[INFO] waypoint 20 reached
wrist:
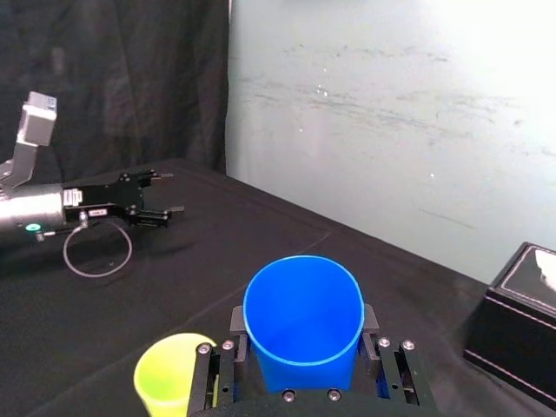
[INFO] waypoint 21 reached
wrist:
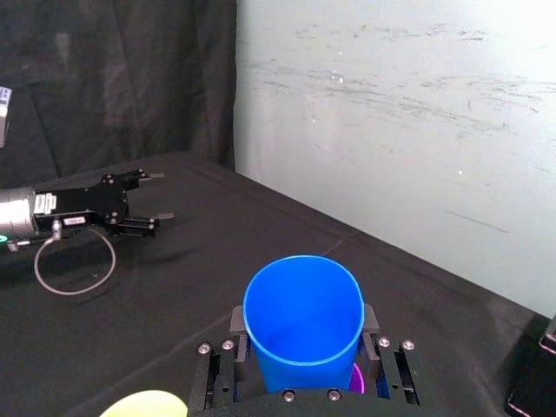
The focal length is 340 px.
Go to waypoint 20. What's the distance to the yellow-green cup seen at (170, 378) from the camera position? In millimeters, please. The yellow-green cup seen at (170, 378) sits about 281 mm away.
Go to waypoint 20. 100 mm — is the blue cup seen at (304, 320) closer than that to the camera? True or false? False
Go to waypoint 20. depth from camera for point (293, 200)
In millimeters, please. Roughly 1105 mm from the viewpoint.
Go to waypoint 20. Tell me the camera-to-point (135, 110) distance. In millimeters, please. About 855 mm from the camera.
